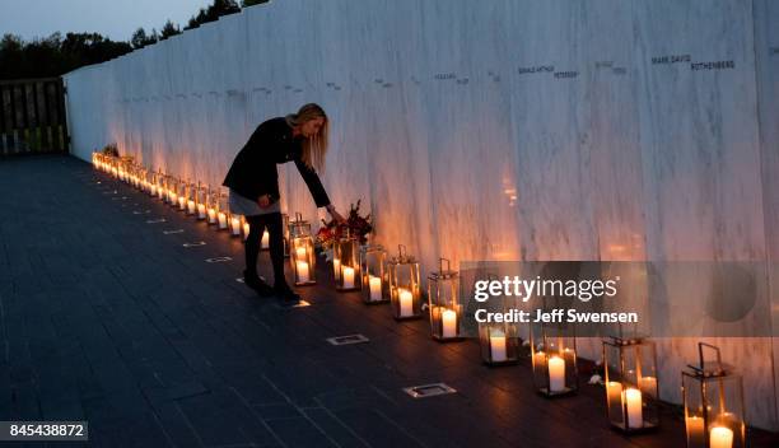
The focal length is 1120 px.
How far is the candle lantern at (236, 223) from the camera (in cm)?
1221.1
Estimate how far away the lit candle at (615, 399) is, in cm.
479.3
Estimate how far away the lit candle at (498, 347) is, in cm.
598.4
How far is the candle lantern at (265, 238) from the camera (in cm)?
1116.8
